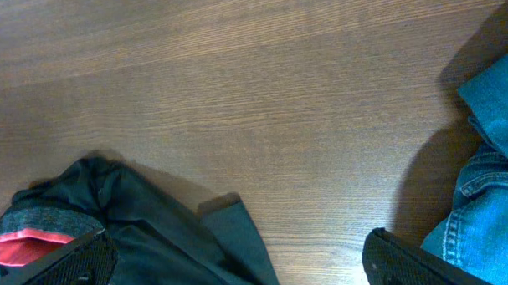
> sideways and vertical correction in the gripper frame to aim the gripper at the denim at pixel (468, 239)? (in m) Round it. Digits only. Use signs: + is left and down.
(-0.21, 0.11)
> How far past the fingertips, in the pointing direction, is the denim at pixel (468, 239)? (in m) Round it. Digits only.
0.12
